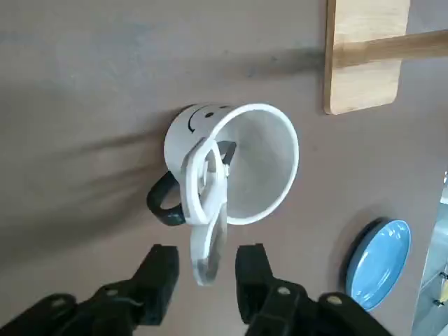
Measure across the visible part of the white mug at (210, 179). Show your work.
Real size ~ 11.9 cm
Edge pixels: (171, 225), (274, 106)
Apparent size = sqrt((274 - 171)**2 + (225 - 106)**2) = 157 px
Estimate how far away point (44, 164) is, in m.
0.208
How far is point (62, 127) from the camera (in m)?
0.208
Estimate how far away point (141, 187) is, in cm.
25.4
